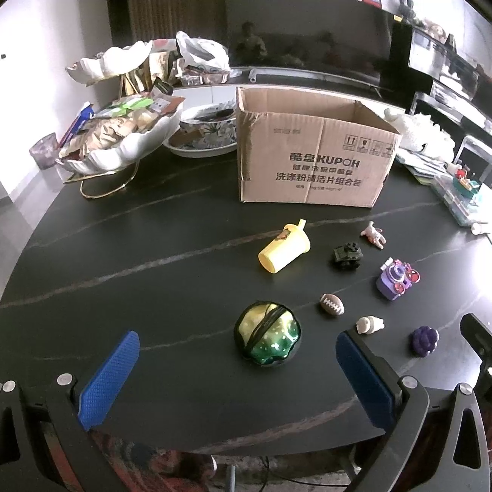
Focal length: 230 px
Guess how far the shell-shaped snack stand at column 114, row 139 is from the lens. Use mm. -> About 306 millimeters from the camera.
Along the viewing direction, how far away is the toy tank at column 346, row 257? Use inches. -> Estimated at 10.7 inches.
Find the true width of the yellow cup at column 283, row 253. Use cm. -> Maybe 3.5 centimeters.
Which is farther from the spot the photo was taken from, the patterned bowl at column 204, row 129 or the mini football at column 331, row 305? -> The patterned bowl is the more distant one.
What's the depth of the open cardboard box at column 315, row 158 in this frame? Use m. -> It's 0.280 meters away.
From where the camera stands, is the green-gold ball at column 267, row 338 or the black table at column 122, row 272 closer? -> The green-gold ball, by the look of it.
